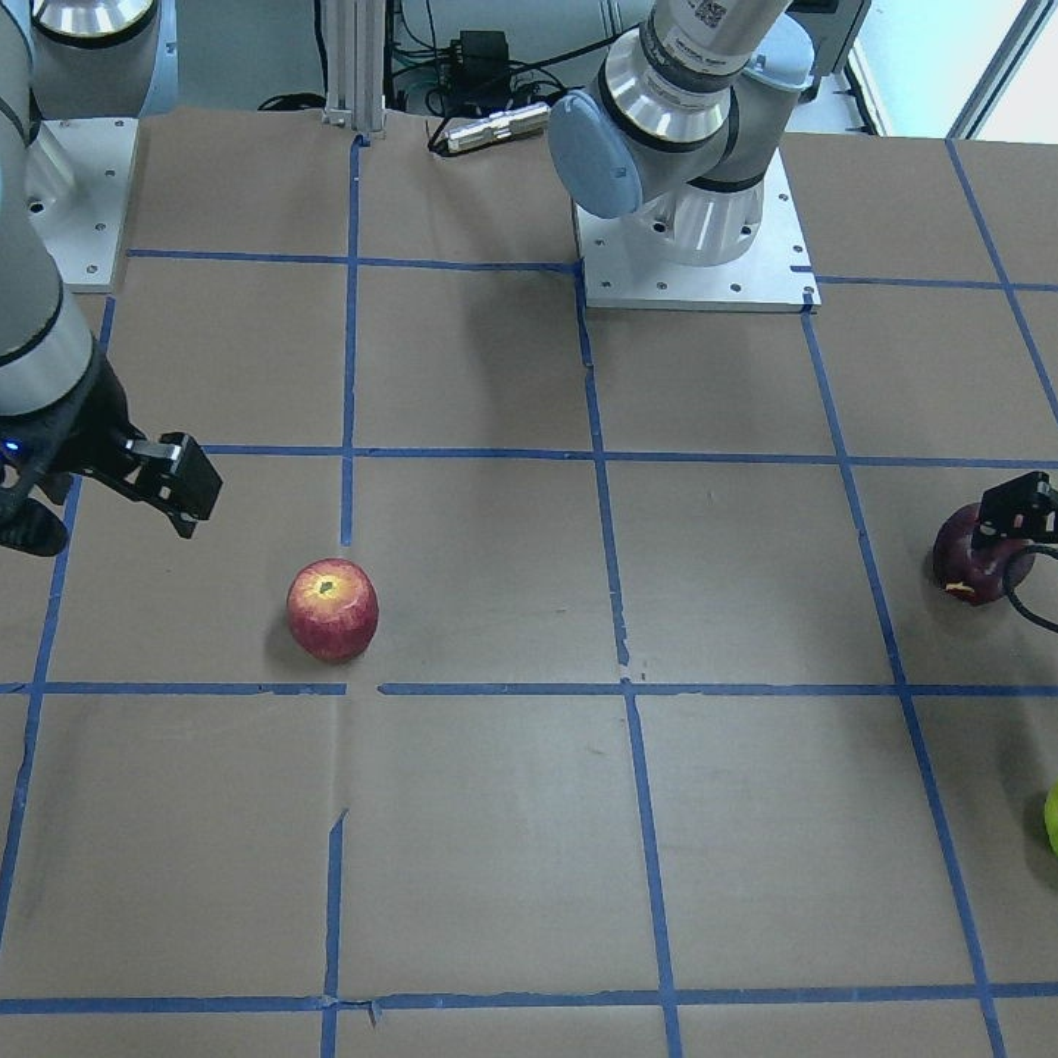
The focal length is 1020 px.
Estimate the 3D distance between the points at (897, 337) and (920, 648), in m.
0.361
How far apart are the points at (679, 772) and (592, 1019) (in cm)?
20.1
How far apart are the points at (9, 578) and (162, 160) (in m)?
0.535
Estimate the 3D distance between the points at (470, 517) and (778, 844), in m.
0.375
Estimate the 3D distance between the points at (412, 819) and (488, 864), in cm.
6.8
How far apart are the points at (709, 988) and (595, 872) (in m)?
0.112
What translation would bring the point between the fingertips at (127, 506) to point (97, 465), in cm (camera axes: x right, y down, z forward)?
0.9, -2.1, -9.0
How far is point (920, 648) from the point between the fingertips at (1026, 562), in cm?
11.3
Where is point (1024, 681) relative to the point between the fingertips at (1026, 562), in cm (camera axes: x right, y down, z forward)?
2.2, 10.4, 3.9
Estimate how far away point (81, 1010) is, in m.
0.721
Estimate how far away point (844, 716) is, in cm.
86.0
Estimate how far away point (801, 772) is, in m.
0.833
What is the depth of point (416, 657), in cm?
86.9
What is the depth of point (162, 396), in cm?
99.5
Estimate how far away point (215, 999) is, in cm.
72.8
